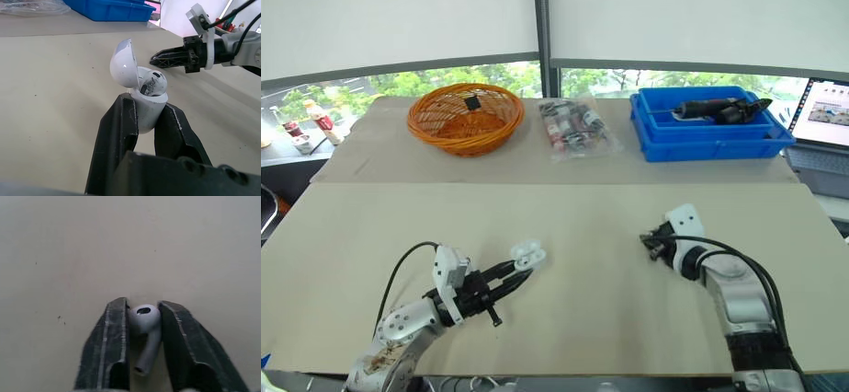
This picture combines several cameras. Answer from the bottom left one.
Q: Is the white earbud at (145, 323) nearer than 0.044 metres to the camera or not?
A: No.
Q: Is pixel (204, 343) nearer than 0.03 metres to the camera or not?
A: No.
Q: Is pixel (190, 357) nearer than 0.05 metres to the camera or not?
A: No.
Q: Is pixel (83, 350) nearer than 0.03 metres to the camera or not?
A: No.
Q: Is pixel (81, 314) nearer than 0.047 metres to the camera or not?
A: No.
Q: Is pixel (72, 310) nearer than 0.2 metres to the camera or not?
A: Yes.
